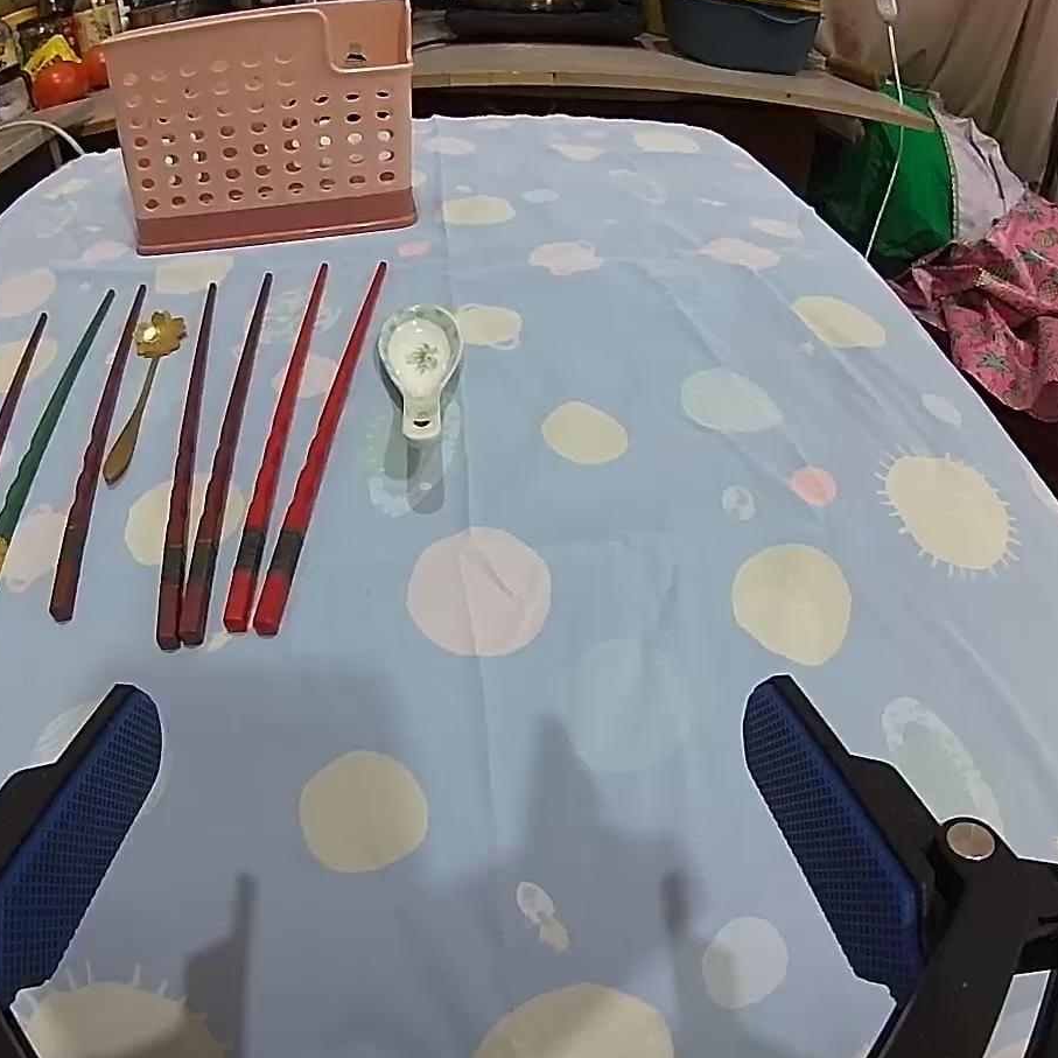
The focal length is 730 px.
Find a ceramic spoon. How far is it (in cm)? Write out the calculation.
Position in the image: (419, 372)
Edge pixels: (386, 384), (461, 363)
Span in the image = sqrt((461 - 386)^2 + (384 - 363)^2) = 78 px
Real span ≈ 3.4 cm
Distance from the camera = focal length * real span / span in the image = 730 * 3.4 / 78 = 31.8 cm
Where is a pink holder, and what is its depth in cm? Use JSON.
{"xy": [265, 145], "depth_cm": 38.5}
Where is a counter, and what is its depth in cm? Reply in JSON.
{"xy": [685, 547], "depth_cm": 23.8}
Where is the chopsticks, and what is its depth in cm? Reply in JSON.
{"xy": [225, 467], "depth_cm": 27.1}
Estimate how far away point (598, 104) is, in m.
0.777
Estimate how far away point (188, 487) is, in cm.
26.6
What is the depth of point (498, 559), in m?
0.237
